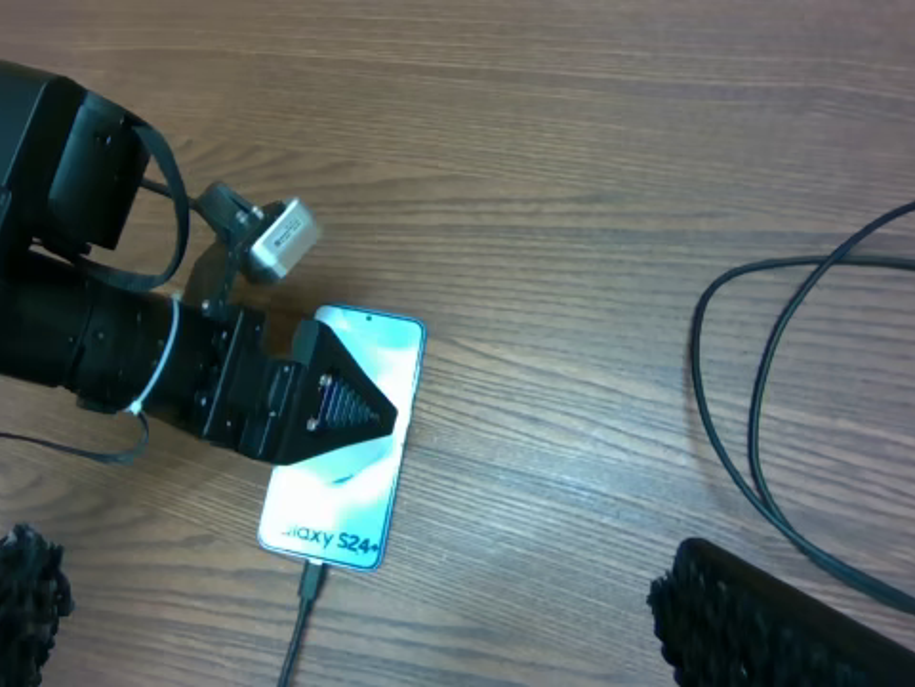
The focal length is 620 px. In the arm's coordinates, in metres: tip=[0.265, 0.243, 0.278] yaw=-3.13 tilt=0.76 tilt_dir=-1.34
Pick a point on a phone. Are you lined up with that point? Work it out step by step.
Phone: at (328, 506)
Spot straight below the gripper: (472, 549)
Gap right in the image ≈ -0.086 m
Gap up in the image ≈ 0.024 m
Image right, in the arm's axes = (cos(yaw), sin(yaw)) = (cos(-3.13), sin(-3.13)) = (-1.000, -0.012)
Image up, in the arm's axes = (-sin(yaw), cos(yaw)) = (0.012, -1.000)
Move = gap right · image right + gap up · image up = -0.086 · (-1.000, -0.012) + 0.024 · (0.012, -1.000) = (0.086, -0.023) m
Goal = tip + move = (0.265, 0.243) + (0.086, -0.023) = (0.351, 0.220) m
Length of the move = √(0.086² + (-0.023)²) = 0.089 m
Lined up (within 0.02 m)? 0.089 ≥ 0.02, so no
